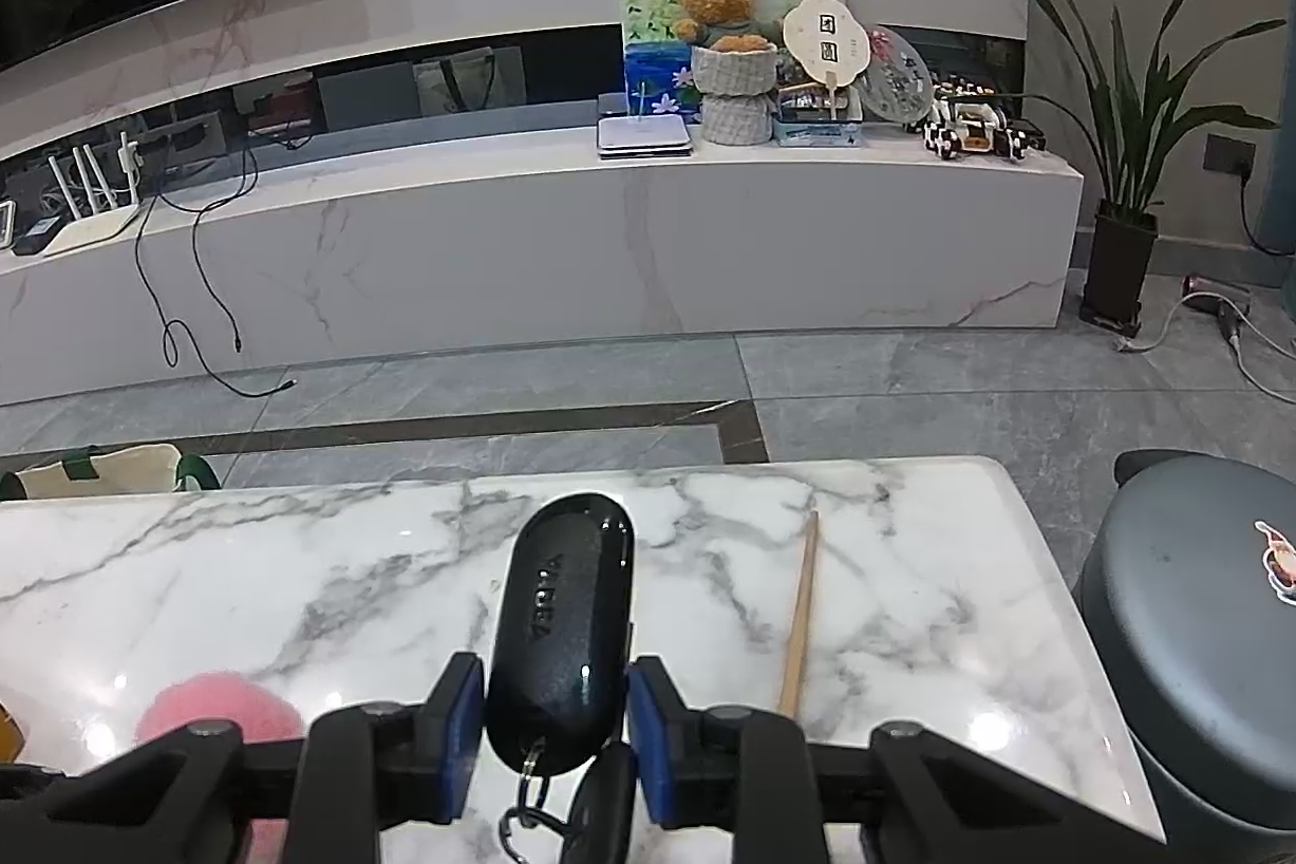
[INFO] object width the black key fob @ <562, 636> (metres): 0.024
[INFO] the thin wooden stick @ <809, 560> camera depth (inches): 13.5
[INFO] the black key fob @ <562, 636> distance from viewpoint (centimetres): 13.7
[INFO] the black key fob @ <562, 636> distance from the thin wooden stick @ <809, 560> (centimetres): 23.6
